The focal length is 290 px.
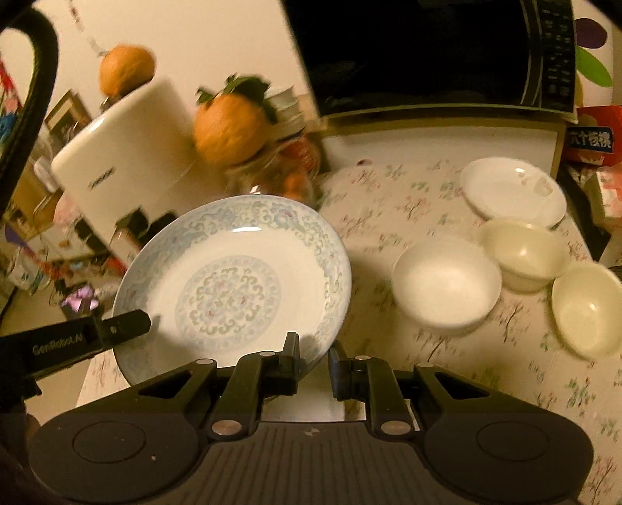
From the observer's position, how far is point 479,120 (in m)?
0.391

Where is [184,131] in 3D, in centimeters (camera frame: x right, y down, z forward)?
(-19.7, -21.7, 37.1)

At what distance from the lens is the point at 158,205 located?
1.197 ft

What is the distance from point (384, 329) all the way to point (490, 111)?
434 mm

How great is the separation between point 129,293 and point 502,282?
0.361 m

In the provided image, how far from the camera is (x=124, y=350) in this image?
15.4 centimetres

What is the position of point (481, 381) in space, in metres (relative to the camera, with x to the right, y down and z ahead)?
(0.163, 0.105, 0.230)

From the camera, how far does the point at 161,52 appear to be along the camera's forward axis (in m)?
0.519

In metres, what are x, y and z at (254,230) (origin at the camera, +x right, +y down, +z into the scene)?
(-0.046, -0.033, 0.218)

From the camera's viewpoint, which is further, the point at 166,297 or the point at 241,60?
the point at 241,60

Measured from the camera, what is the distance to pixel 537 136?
1.212 feet

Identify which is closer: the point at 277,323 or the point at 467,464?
the point at 467,464

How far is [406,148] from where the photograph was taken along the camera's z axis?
471 mm

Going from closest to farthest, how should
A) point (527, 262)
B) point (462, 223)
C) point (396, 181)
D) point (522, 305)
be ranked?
1. point (522, 305)
2. point (527, 262)
3. point (462, 223)
4. point (396, 181)

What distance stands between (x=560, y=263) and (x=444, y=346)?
6.79 inches

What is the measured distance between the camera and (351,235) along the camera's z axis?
393mm

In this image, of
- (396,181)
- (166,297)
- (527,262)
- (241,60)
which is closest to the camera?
(166,297)

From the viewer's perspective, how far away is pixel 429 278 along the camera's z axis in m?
0.313

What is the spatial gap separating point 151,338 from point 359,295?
9.11 inches

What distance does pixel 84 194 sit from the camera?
31.3 centimetres

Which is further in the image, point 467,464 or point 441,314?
point 441,314

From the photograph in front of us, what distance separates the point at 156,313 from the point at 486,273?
307 millimetres

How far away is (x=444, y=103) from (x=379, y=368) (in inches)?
17.02
